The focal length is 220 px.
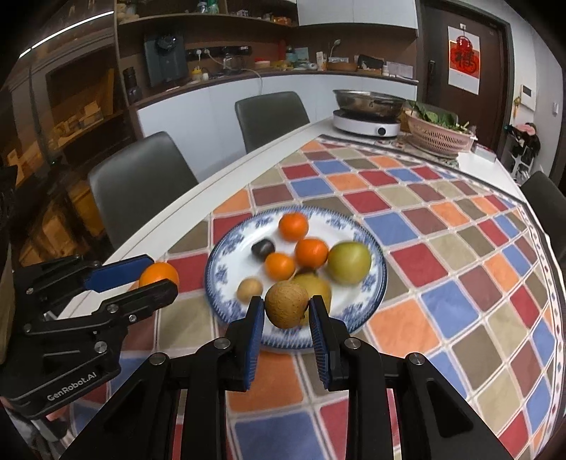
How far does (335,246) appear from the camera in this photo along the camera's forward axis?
231 millimetres

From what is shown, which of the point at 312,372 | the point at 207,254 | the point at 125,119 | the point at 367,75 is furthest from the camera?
the point at 367,75

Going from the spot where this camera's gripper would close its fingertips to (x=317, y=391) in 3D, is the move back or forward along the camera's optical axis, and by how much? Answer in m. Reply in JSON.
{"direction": "forward", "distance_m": 0.032}

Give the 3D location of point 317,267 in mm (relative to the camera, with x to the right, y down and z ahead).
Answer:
(36, 27, 246)

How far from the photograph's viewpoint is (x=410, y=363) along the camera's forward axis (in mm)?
63

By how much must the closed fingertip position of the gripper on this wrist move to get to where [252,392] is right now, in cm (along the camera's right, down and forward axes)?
(-3.2, 9.9, 3.5)

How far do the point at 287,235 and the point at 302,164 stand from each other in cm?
26.6

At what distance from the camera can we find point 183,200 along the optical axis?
0.41 metres

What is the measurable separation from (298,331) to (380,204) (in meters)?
0.26

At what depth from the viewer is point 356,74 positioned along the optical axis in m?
1.33

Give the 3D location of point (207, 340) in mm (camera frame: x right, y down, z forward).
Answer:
(-83, 102, 205)

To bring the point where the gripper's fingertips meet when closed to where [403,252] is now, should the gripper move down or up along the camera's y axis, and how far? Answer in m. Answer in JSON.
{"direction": "up", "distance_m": 0.025}

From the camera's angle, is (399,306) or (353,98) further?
(353,98)

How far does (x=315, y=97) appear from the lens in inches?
60.95

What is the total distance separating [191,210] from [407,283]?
38.0 centimetres

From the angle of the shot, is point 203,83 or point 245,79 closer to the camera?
point 203,83

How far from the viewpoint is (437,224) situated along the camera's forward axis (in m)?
0.30

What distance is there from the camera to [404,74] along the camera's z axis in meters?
1.25

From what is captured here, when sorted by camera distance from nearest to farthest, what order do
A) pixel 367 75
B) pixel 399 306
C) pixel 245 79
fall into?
pixel 399 306 < pixel 245 79 < pixel 367 75

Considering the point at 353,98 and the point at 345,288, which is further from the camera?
the point at 353,98

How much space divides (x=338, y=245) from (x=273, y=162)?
354mm

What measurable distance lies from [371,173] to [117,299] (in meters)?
0.48

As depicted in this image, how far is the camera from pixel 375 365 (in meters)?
0.06

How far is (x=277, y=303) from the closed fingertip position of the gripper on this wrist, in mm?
15

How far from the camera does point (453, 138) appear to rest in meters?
0.43

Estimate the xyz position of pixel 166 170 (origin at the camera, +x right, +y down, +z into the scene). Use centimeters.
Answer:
(-43.9, -27.0, 68.5)

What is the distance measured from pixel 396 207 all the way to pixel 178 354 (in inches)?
15.22
